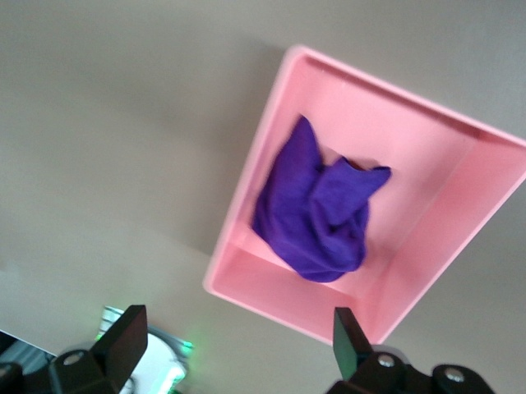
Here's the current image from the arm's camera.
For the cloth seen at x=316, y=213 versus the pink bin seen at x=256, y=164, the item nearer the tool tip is the pink bin.
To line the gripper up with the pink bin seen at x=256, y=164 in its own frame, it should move 0.1 inches right and 2.9 inches up.
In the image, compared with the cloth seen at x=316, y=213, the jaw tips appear lower.
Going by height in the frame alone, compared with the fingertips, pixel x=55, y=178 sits higher.
